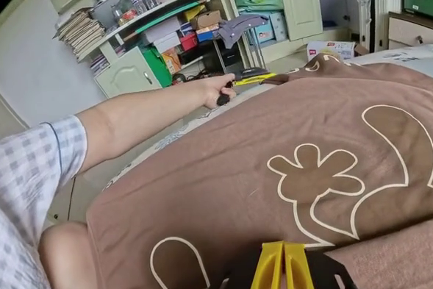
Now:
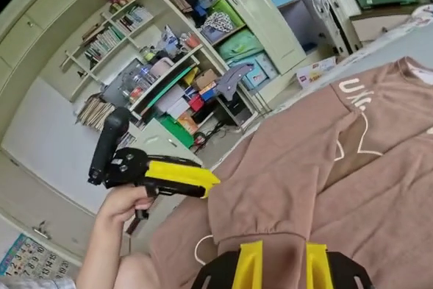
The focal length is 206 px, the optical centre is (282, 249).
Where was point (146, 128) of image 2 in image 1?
[125, 56]
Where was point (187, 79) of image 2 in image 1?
[188, 13]
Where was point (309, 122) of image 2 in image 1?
[358, 110]
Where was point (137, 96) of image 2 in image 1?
[128, 19]
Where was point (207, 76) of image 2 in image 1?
[212, 16]
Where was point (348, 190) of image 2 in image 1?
[420, 250]
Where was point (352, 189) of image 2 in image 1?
[425, 249]
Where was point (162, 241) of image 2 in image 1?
[102, 218]
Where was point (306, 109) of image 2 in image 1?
[352, 91]
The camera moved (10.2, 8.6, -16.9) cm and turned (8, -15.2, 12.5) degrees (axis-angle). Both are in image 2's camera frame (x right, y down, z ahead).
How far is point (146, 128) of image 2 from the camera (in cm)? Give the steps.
Same point in image 1: (125, 56)
Lens distortion: too large to triangulate
Depth ~ 203.8 cm
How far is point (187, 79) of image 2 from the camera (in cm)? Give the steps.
Same point in image 1: (188, 13)
Lens distortion: too large to triangulate
Depth ~ 221.2 cm
